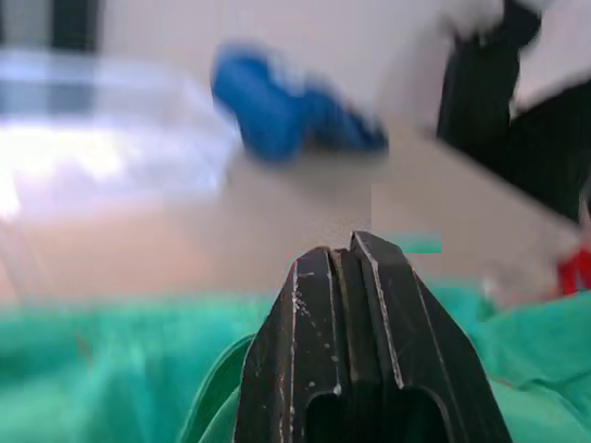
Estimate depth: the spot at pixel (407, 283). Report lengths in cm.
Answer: That's 7.1 cm.
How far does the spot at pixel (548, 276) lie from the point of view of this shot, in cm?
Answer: About 43.9 cm.
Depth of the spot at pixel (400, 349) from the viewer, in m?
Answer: 0.060 m.
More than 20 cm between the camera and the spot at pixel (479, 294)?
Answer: Yep
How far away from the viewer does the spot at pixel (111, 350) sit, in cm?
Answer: 20.0 cm or so.
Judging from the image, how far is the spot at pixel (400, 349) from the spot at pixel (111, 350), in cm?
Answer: The distance is about 17.9 cm.
